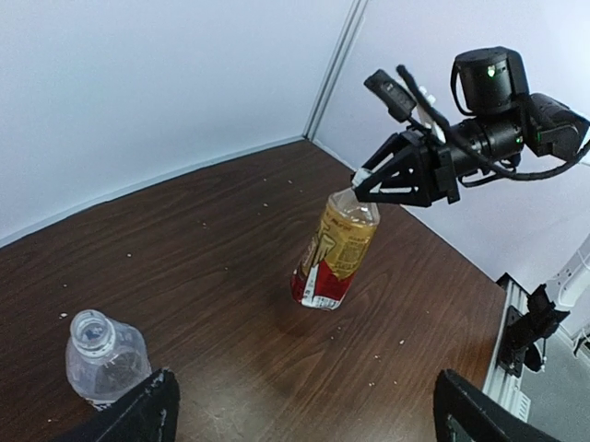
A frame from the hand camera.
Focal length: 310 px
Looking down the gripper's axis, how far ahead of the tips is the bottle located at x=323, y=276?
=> 0.257 meters
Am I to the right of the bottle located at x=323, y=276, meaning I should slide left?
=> nope
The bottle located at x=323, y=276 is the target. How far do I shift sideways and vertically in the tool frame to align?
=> right by 0.021 meters and down by 0.120 meters
